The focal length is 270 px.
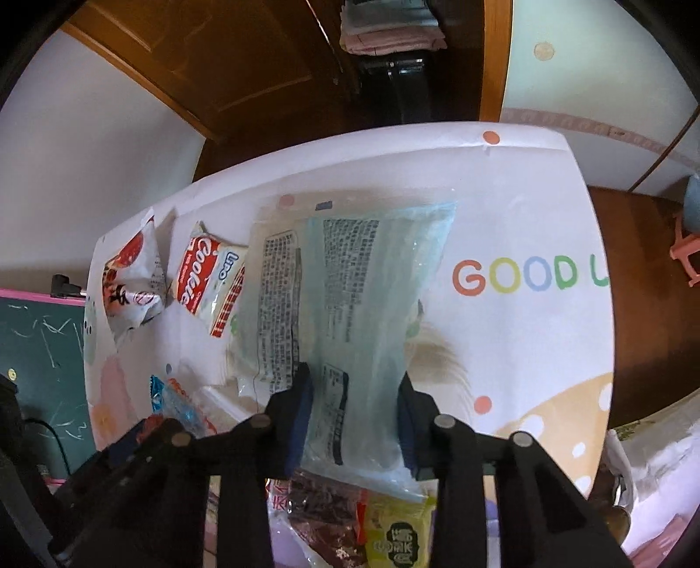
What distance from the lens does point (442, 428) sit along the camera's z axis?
0.072 m

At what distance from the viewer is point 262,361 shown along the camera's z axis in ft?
0.464

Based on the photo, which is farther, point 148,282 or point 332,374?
point 148,282

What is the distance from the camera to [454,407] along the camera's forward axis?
0.426ft

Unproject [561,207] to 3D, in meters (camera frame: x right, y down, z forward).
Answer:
(0.135, -0.060, 0.124)

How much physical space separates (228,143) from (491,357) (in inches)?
60.75

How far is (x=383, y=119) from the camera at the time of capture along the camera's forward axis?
758 millimetres

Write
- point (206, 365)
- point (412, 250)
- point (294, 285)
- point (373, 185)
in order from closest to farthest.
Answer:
1. point (412, 250)
2. point (294, 285)
3. point (373, 185)
4. point (206, 365)

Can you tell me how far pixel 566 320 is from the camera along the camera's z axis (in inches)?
4.58

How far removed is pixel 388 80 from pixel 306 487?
0.886m

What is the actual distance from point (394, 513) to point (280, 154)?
264mm

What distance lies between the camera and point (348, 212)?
6.45 inches

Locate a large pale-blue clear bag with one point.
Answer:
(350, 284)

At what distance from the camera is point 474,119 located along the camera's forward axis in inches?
19.12

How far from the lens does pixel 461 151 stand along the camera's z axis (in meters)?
0.148

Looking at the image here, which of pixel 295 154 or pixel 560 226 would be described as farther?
pixel 295 154

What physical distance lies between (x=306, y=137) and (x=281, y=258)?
3.671 feet

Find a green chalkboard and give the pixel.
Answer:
(40,363)

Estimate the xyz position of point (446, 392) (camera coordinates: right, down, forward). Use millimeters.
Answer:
(52, 49, 132)
